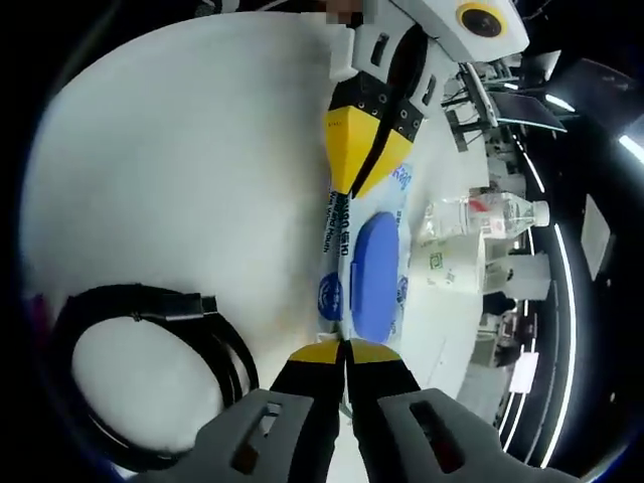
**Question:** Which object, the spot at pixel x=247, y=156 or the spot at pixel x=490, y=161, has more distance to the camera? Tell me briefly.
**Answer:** I'd go with the spot at pixel x=490, y=161.

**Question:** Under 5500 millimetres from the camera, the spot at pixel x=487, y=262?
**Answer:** Yes

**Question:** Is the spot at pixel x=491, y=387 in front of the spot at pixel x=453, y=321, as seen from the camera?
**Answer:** No

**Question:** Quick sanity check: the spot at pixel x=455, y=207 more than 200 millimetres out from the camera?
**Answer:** Yes

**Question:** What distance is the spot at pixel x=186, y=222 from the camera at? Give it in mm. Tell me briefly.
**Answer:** The depth is 82 millimetres.

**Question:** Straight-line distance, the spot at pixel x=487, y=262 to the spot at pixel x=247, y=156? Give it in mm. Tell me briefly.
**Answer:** Roughly 3575 millimetres.

